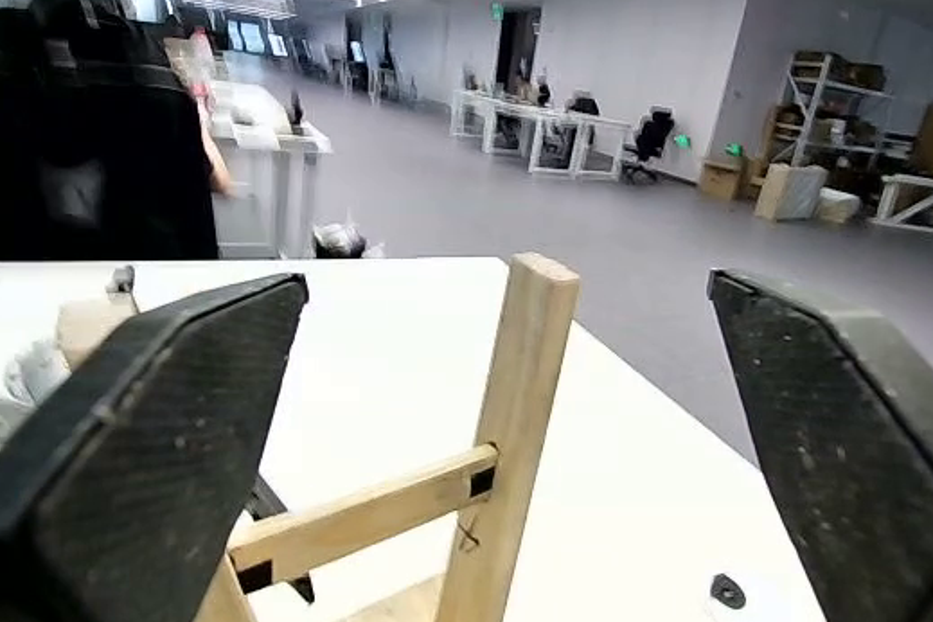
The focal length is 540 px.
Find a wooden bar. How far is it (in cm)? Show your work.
Position in the image: (297, 543)
Endpoints: (234, 564), (487, 477)
Apparent size = √((487 − 234)² + (564 − 477)²) = 268 px
Real size ≈ 10.0 cm
Distance from the camera = focal length × real size / apparent size = 540 × 10.0 / 268 = 20.1 cm
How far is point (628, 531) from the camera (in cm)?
40.8
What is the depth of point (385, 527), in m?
0.206
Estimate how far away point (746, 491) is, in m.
0.461
